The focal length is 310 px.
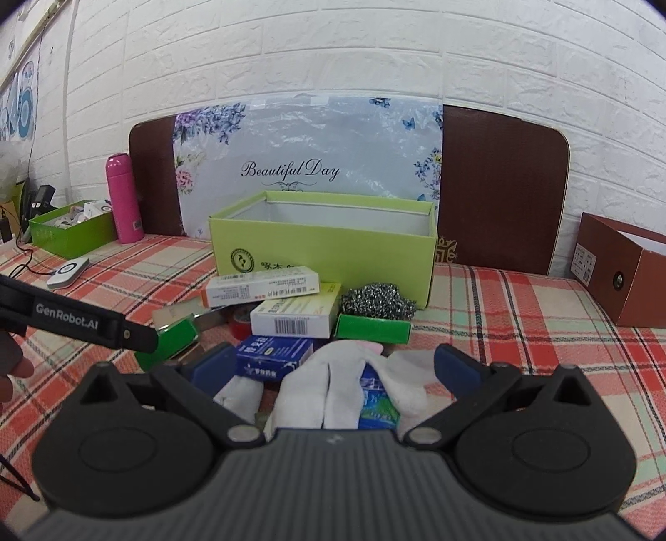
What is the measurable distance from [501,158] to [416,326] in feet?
0.943

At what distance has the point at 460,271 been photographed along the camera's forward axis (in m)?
0.430

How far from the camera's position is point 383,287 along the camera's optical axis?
0.320m

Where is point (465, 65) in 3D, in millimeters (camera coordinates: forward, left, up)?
(369, -203, 313)

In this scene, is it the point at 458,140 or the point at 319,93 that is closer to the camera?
the point at 458,140

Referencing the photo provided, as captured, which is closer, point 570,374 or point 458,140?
point 570,374

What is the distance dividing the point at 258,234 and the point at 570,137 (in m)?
0.506

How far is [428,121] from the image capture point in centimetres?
40.2

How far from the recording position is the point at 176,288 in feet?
1.271

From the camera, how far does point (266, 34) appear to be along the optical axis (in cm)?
41.8

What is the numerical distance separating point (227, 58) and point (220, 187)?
0.828ft

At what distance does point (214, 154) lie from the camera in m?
0.505

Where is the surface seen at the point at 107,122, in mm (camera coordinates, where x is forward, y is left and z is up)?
(565, 576, 376)

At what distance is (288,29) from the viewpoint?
0.407 metres

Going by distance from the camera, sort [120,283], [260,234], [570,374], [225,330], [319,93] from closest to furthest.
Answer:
[570,374] < [225,330] < [260,234] < [120,283] < [319,93]

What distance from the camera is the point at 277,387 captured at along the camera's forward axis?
0.240 m

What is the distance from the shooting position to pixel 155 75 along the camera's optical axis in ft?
1.609

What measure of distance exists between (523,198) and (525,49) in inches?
9.95

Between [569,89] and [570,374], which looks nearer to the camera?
[570,374]

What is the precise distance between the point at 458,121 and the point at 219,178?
417mm

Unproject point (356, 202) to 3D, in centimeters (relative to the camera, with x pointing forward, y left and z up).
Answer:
(47.1, -3.6, 10.4)

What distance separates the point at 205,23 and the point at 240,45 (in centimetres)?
11.6

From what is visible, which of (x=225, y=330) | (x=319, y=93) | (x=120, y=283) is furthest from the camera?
(x=319, y=93)
